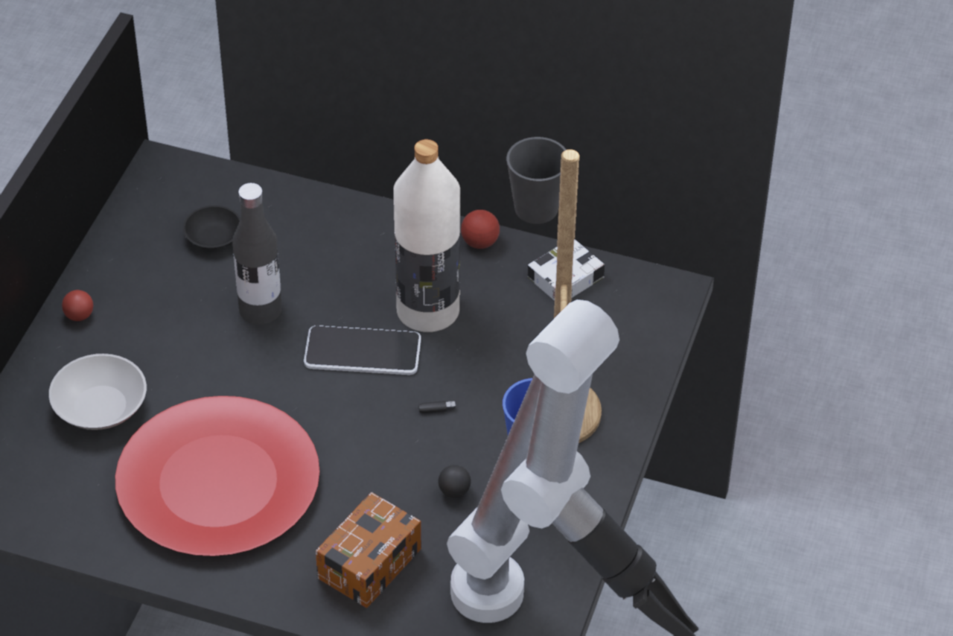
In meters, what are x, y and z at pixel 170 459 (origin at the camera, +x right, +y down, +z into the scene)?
(-0.404, 0.186, 3.242)

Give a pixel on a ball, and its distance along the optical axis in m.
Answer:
[77, 305], 3.380 m

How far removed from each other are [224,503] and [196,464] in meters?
0.077

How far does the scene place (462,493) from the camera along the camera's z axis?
318.7cm

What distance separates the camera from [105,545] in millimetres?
3151

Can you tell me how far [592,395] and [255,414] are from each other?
0.453 meters

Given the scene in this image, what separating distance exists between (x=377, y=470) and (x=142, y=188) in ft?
2.083

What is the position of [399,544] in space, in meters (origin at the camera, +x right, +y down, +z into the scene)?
(-0.097, 0.284, 3.082)

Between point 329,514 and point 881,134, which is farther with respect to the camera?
point 881,134

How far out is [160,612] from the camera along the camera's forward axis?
4.170 metres

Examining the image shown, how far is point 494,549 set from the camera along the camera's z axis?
297.6cm

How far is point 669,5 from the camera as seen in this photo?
11.712 feet

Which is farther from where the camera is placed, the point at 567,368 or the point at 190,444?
the point at 190,444

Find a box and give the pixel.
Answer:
(582, 270)

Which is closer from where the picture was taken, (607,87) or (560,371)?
(560,371)

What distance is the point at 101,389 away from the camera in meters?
3.322

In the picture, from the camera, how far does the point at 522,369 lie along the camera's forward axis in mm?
3358

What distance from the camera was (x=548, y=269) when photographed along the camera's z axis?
11.302 feet

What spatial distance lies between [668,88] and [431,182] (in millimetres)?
609
